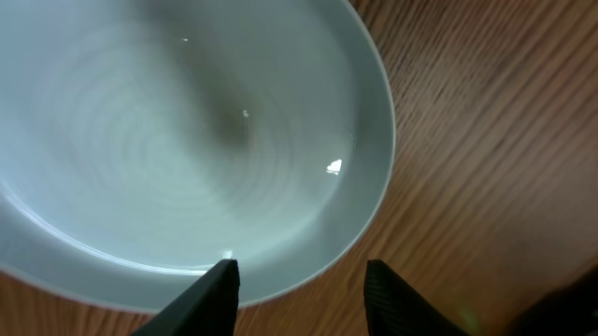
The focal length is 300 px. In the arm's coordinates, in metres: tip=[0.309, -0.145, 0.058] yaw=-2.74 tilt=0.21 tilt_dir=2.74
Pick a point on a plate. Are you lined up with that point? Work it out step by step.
Plate: pixel (198, 116)
Spot straight below the gripper: (276, 162)
Error right in the image ≈ -0.033 m
Error up in the image ≈ 0.026 m
Image right, in the arm's axes = (cos(yaw), sin(yaw)) = (cos(-2.74), sin(-2.74)) = (-0.920, -0.391)
Image up, in the arm's axes = (-sin(yaw), cos(yaw)) = (0.391, -0.920)
Move = error right × image right + error up × image up = -0.033 × (-0.920, -0.391) + 0.026 × (0.391, -0.920) = (0.041, -0.011) m
Goal = tip + move = (0.309, -0.145) + (0.041, -0.011) = (0.350, -0.156) m
Distance to move = √(0.041² + (-0.011)²) = 0.042 m
Lined up (within 0.02 m)? 0.042 ≥ 0.02, so no
